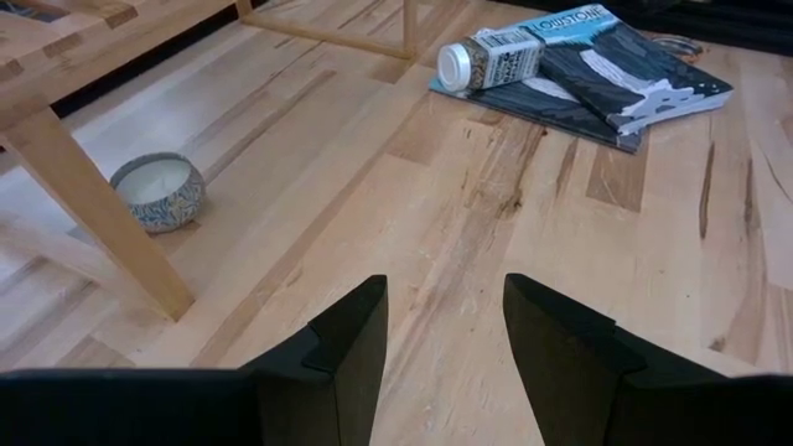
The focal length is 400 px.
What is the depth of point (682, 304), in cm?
26.9
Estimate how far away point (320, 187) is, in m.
0.34
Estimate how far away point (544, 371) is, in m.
0.08
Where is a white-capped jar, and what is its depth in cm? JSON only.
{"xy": [493, 60], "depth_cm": 39.4}
